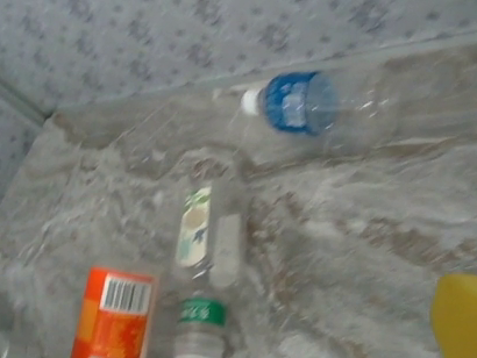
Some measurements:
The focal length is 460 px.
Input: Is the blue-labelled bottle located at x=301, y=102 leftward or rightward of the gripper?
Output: right
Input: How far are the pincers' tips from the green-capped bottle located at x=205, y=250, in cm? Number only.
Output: 31
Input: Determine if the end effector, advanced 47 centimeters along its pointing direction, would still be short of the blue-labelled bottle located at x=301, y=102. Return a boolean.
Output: false
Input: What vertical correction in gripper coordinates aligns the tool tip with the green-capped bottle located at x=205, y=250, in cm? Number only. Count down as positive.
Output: 19
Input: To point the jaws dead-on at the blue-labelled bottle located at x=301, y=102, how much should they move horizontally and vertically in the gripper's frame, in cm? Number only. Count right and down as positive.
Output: 9, 9
